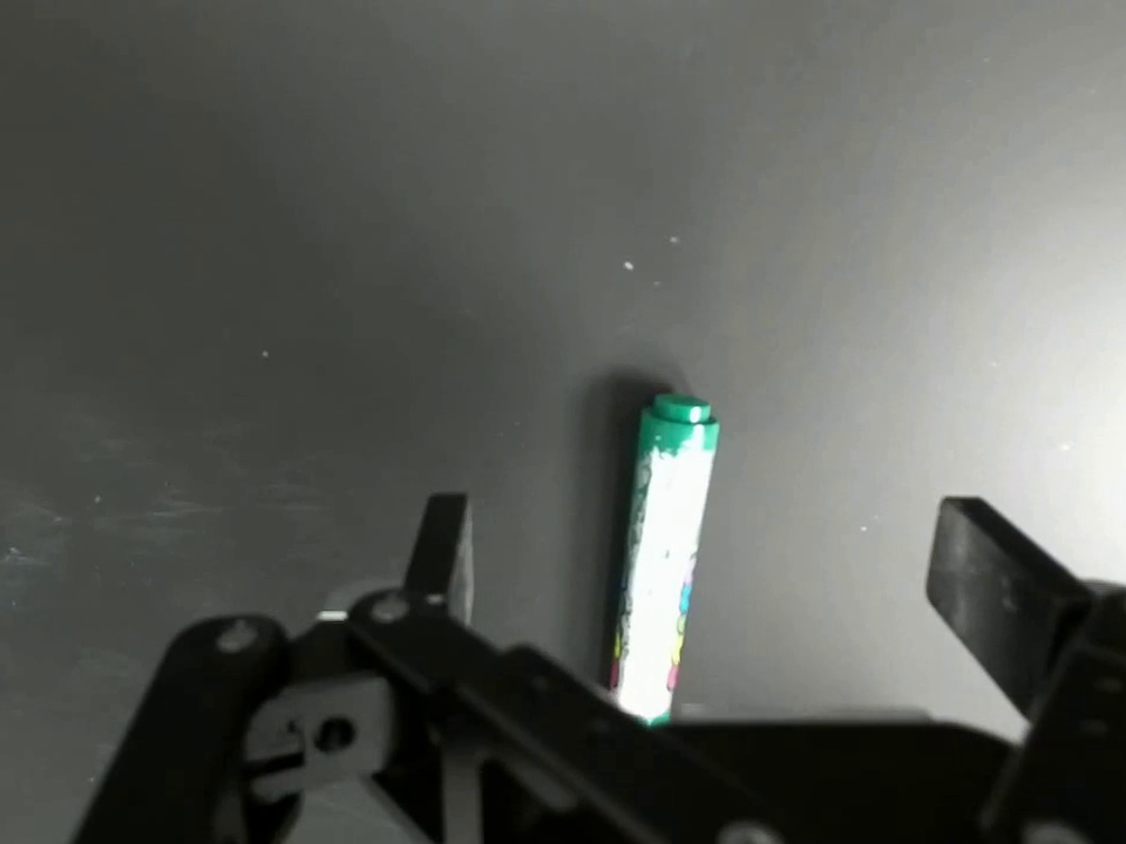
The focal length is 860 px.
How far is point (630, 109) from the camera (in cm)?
21.3
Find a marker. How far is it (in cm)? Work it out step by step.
Pixel: (664, 556)
Edge pixels: (622, 550), (696, 562)
Apparent size = sqrt((696 - 622)**2 + (562 - 550)**2) = 75 px
Real size ~ 1.9 cm
Depth = focal length * real size / apparent size = 860 * 1.9 / 75 = 21.8 cm
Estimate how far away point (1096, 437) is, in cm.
23.8
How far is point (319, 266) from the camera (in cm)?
21.9
